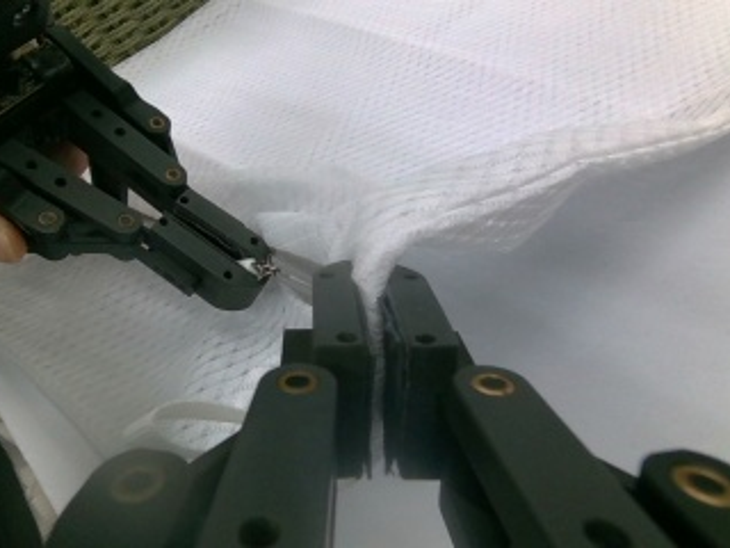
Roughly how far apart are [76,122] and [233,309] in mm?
86

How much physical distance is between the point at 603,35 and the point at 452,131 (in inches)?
4.38

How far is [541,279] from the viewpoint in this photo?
0.686 ft

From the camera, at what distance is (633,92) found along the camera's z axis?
262 millimetres

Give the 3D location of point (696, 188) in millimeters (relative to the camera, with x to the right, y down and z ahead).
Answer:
(141, -37, 223)

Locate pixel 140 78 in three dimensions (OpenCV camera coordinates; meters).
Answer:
(-0.166, -0.144, 0.351)

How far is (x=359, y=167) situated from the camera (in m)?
0.261

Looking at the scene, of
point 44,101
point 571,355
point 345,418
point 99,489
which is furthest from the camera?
point 571,355

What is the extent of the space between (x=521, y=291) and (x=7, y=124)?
195 mm

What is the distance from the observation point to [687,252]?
0.679ft

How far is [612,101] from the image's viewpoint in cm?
26.0

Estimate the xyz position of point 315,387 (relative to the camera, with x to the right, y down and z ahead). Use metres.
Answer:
(-0.007, 0.016, 0.070)

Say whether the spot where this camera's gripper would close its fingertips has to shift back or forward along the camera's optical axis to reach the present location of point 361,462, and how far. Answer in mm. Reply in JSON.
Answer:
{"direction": "back", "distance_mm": 31}

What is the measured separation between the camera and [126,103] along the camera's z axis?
170mm

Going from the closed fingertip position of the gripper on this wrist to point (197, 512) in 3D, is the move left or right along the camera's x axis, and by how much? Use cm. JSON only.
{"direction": "left", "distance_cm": 1.8}

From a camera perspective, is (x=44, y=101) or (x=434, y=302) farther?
(x=44, y=101)

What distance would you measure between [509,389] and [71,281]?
0.239m

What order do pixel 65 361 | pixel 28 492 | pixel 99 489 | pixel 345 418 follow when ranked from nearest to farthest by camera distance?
pixel 99 489
pixel 345 418
pixel 65 361
pixel 28 492

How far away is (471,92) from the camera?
0.282 metres

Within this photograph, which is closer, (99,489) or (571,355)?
(99,489)

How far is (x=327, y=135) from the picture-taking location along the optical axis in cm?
28.0

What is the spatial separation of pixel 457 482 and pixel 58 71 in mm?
174

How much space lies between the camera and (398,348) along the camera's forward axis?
3.26 inches

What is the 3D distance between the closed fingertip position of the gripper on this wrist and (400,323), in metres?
0.027

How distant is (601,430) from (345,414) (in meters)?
0.127

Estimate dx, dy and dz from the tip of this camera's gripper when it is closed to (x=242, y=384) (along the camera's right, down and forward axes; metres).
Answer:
(-0.047, 0.037, 0.079)

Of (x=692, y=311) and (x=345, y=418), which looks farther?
(x=692, y=311)
